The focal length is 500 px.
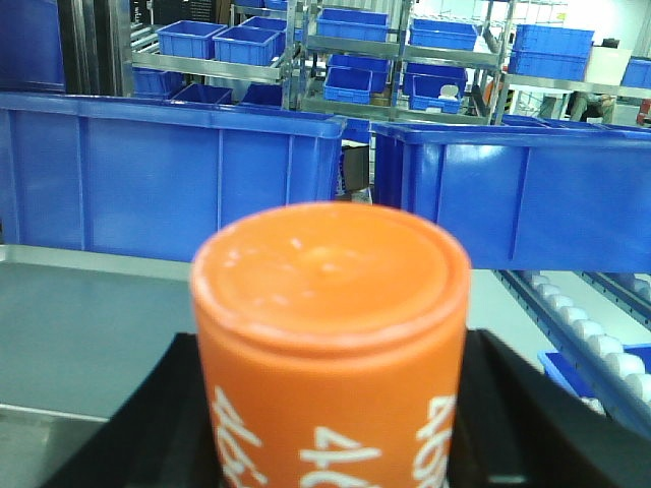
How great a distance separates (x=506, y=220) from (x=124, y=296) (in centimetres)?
46.4

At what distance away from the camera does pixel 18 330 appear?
385 mm

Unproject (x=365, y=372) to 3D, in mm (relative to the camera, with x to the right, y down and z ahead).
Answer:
(5, 19, 67)

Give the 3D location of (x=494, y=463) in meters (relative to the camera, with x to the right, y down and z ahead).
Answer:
(0.026, 0.035, 0.076)

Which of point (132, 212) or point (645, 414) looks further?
point (132, 212)

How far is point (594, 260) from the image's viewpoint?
0.675 meters

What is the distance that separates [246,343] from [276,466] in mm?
21

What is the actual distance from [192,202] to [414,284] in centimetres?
45.5

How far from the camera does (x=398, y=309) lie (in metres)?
0.071

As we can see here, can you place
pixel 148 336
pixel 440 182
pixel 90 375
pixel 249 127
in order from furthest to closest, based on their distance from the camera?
pixel 440 182 > pixel 249 127 > pixel 148 336 > pixel 90 375

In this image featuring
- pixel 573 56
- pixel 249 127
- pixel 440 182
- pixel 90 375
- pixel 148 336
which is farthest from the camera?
pixel 573 56

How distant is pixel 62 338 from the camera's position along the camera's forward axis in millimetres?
381

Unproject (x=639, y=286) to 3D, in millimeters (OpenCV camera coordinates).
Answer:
(438, 82, 706)

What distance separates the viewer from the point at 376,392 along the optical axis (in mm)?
68

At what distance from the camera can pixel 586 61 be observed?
85.44 inches

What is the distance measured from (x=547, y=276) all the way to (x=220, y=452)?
67.9cm

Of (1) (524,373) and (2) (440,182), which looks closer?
(1) (524,373)

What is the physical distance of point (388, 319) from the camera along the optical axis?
6.9 cm

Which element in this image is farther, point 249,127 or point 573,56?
point 573,56

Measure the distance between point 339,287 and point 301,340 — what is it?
13 millimetres

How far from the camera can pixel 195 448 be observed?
7.8 cm

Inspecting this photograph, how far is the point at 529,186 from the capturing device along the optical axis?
2.093 ft

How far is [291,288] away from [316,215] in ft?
0.071
